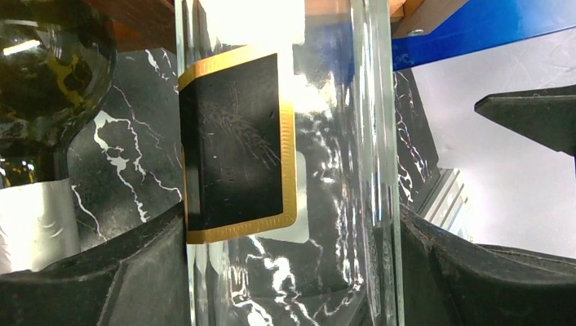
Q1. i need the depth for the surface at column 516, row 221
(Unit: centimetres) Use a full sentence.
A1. From the viewpoint of this photo, the surface at column 516, row 221 is 56.4 centimetres away.

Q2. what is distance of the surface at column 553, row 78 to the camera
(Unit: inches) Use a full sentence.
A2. The surface at column 553, row 78 sits 16.5 inches from the camera.

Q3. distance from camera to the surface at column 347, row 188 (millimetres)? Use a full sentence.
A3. The z-distance from the camera to the surface at column 347, row 188 is 99 millimetres.

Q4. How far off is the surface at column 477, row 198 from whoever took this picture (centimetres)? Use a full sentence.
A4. Seen from the camera, the surface at column 477, row 198 lies at a depth of 58.8 centimetres.

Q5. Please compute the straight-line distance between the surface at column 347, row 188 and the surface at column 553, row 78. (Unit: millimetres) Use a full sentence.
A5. A string stretched from the surface at column 347, row 188 to the surface at column 553, row 78 would measure 461 millimetres.

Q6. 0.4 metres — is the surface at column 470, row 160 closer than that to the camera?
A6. no

